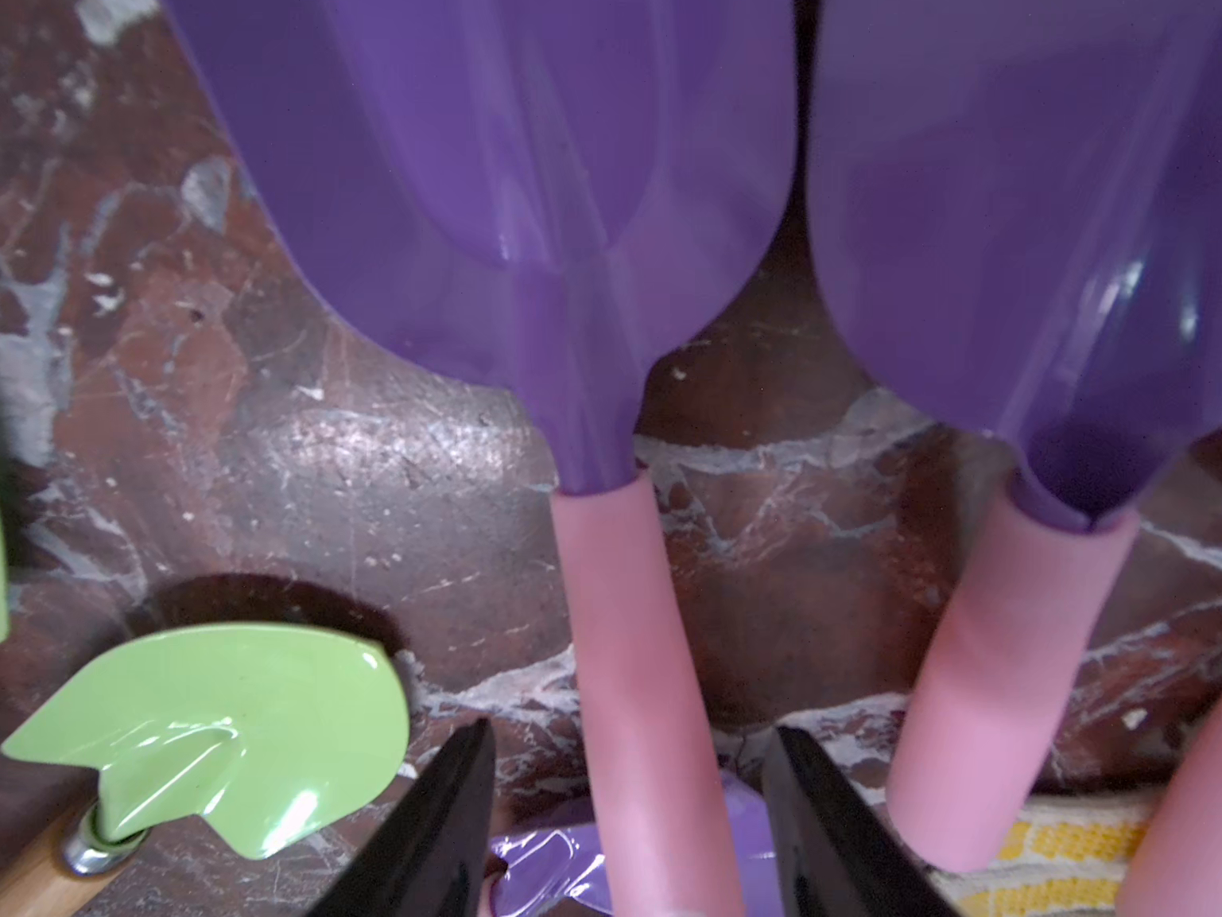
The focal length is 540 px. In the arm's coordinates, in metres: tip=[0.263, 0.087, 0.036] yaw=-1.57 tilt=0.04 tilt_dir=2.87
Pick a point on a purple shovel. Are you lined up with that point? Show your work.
Purple shovel: pixel (508, 169)
Spot straight below the gripper: (630, 748)
Gap right in the picture ≈ -0.018 m
Gap up in the picture ≈ 0.085 m
Picture right, in the arm's axes = (cos(yaw), sin(yaw)) = (cos(-1.57), sin(-1.57)) = (0.001, -1.000)
Picture up, in the arm's axes = (-sin(yaw), cos(yaw)) = (1.000, 0.001)
Move = gap right * picture right + gap up * picture up = -0.018 * (0.001, -1.000) + 0.085 * (1.000, 0.001) = (0.085, 0.018) m
Goal = tip + move = (0.263, 0.087) + (0.085, 0.018) = (0.348, 0.105) m
Length of the move = sqrt(0.085^2 + 0.018^2) = 0.087 m
Lined up (within 0.02 m)? 0.087 >= 0.02, so no
